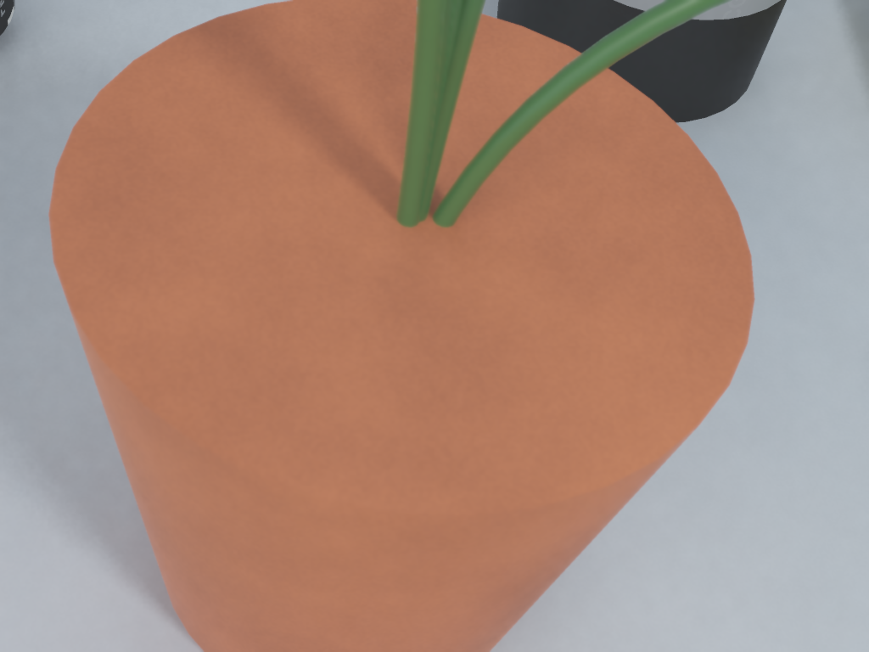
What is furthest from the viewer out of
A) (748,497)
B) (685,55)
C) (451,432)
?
(685,55)

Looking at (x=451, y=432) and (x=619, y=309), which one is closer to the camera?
(x=451, y=432)

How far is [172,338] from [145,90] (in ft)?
0.183

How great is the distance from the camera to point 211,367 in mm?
197

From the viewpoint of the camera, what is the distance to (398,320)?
20.9 cm

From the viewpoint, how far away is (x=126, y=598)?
11.28 inches

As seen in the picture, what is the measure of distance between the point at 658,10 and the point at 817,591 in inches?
6.96

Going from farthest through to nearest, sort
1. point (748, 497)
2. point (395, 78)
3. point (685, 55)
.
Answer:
point (685, 55) → point (748, 497) → point (395, 78)

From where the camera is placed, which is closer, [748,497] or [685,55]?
[748,497]

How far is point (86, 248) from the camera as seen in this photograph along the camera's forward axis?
0.682 feet

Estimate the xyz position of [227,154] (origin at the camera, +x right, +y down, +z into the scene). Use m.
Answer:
(-0.035, -0.029, 0.226)

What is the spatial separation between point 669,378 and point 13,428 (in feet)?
0.550

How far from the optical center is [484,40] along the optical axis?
0.846 ft

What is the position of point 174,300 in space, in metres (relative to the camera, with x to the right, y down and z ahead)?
(-0.040, -0.004, 0.204)

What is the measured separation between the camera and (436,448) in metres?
0.194

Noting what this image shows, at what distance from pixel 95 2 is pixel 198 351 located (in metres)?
0.247

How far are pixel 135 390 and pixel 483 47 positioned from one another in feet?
0.340

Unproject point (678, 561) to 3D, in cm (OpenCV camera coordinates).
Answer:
(5.7, 5.5, 31.5)

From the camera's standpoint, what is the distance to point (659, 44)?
395 millimetres

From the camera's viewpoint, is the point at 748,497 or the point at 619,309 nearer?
the point at 619,309

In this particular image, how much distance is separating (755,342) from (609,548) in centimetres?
8.3

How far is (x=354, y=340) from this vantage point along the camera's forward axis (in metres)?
0.205

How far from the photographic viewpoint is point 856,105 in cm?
44.1
